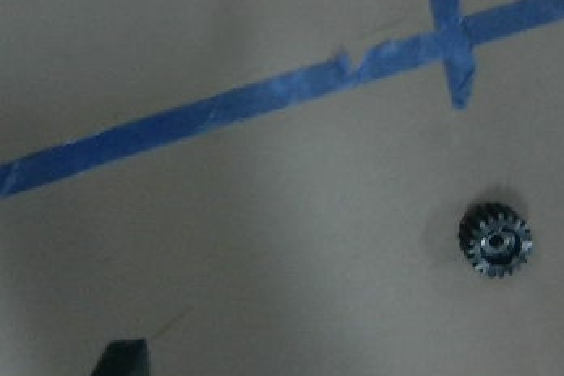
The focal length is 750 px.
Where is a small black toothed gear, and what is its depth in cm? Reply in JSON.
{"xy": [496, 243], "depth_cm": 24.3}
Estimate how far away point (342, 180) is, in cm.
23.8
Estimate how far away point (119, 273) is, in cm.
23.6
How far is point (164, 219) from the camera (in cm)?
23.4
